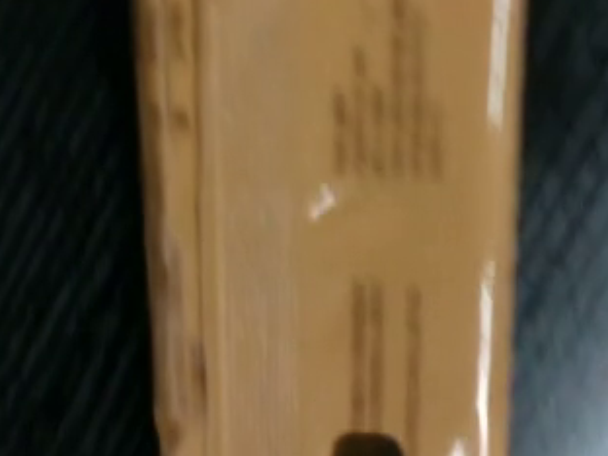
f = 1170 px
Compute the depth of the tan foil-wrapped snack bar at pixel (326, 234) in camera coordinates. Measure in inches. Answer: 6.6 in.
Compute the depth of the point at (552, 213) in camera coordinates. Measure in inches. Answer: 7.6 in.
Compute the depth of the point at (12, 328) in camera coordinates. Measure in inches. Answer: 7.6 in.
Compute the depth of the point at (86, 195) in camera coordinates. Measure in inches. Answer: 7.4 in.
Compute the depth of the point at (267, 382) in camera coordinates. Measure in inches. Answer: 6.9 in.
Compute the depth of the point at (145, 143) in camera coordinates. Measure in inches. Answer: 6.6 in.
